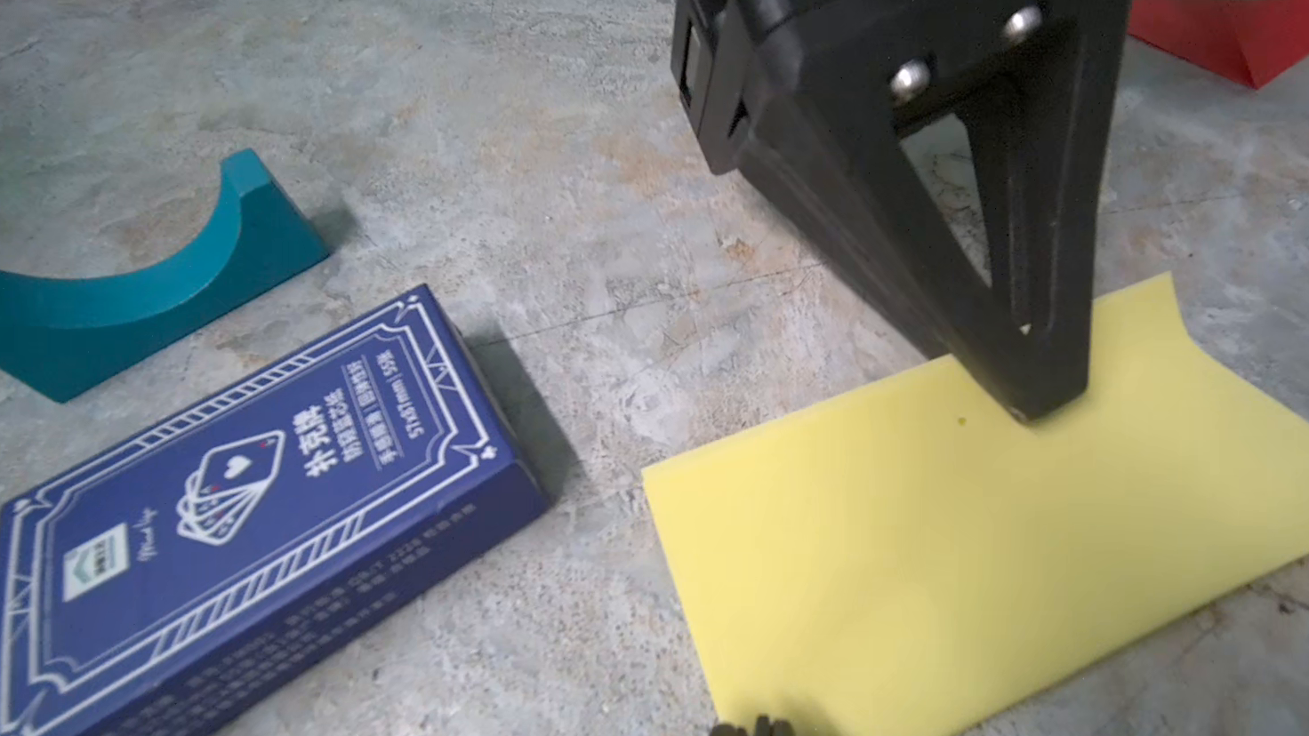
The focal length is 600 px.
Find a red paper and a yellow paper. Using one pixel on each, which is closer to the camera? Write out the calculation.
Red paper: pixel (1239, 38), depth ≈ 17.8 cm
Yellow paper: pixel (919, 553), depth ≈ 11.1 cm
Comparison: 11.1 < 17.8
Closer: yellow paper
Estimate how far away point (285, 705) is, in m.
0.112
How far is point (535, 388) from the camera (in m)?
0.147
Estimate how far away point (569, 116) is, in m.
0.216
